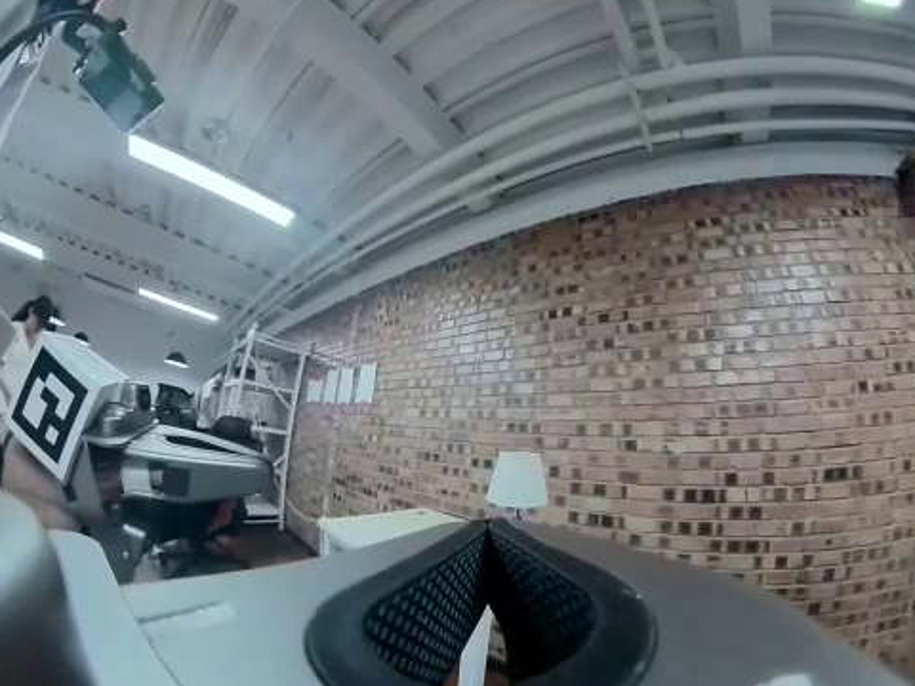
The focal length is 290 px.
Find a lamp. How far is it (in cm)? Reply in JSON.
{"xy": [517, 479], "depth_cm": 91.0}
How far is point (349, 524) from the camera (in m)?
1.05
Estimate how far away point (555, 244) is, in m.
1.43
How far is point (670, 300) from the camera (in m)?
1.06
